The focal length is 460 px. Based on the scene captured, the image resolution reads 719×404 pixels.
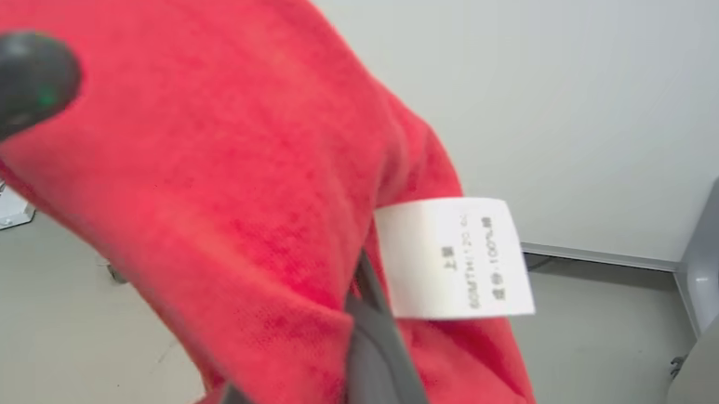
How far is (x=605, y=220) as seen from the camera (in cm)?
67.3

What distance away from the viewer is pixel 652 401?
1.932ft

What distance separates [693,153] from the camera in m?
0.582

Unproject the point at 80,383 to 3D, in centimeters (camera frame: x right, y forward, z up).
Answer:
(-43.2, 65.6, -28.0)

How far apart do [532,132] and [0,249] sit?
110.1 centimetres

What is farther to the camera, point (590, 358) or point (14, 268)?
point (14, 268)

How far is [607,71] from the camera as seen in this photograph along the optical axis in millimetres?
555

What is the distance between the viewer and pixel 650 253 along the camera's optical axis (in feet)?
2.244

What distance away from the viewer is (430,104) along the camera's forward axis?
0.643 metres

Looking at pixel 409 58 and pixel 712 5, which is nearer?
pixel 712 5

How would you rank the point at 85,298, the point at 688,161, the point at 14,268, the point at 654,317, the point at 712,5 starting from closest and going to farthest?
the point at 712,5 < the point at 688,161 < the point at 654,317 < the point at 85,298 < the point at 14,268

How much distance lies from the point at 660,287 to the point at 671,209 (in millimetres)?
174

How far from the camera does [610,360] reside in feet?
2.108

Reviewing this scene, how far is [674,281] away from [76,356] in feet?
3.213

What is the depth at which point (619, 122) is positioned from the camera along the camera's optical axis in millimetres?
585

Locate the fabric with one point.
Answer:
(222,166)

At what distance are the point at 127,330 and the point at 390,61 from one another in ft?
1.988

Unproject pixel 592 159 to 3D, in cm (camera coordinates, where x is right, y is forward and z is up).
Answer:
(30.9, 62.4, 5.7)
